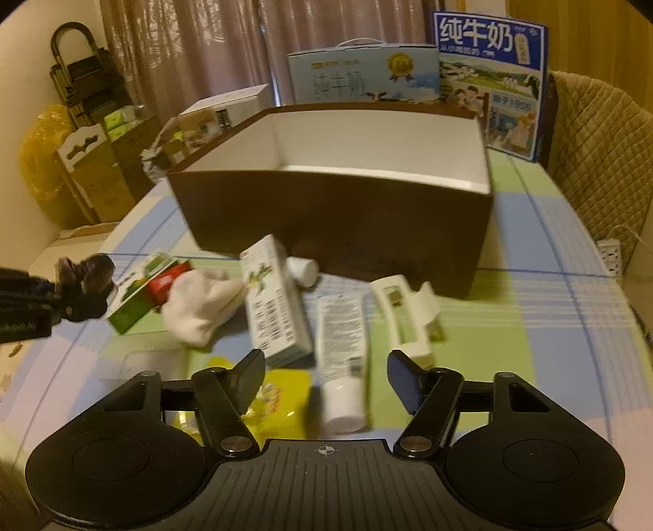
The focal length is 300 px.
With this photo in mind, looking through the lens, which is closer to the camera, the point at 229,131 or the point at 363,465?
the point at 363,465

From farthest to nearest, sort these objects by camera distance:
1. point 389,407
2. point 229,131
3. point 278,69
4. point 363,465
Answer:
point 278,69, point 229,131, point 389,407, point 363,465

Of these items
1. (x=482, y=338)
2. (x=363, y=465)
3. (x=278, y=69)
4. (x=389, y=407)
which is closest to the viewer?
(x=363, y=465)

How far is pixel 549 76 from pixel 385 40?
943mm

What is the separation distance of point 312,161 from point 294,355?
375 mm

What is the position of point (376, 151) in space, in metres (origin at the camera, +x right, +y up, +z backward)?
(0.079, 0.205, -0.443)

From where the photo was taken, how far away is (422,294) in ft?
0.800

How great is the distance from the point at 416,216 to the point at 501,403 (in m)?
0.184

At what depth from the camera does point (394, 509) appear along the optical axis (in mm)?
40

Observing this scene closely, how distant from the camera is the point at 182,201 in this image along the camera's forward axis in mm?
326

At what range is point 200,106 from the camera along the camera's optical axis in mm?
525

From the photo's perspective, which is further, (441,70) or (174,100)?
(174,100)

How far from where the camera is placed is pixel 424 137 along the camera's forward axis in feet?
1.296

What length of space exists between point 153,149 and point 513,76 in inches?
47.89

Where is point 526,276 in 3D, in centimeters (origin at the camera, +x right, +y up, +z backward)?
(21.7, 0.7, -28.0)

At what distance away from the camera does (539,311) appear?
0.813 ft

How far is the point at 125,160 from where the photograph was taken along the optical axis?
0.961m

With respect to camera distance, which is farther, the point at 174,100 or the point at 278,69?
the point at 174,100

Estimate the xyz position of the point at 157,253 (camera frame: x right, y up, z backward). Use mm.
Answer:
(-218, 38, -351)

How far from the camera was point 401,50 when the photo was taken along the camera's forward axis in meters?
0.405

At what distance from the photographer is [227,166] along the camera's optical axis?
0.401m

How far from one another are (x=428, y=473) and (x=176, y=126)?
55.78 inches

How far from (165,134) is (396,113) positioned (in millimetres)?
1070
